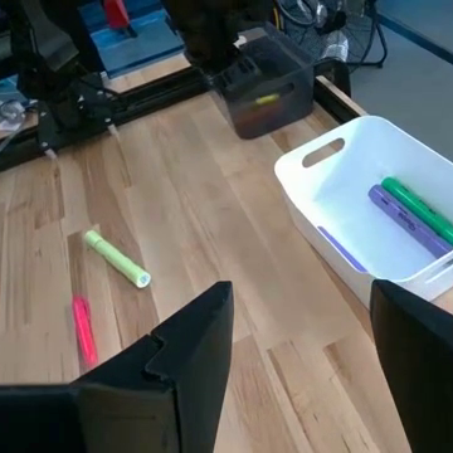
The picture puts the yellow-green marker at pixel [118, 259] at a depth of 47.0 centimetres.
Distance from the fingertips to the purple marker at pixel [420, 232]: 33.9 centimetres.
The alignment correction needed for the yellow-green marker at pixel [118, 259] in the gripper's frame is 18.4 centimetres left and 14.7 centimetres down.
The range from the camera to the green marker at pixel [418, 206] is 42.8 centimetres.
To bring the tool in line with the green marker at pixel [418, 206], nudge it right.
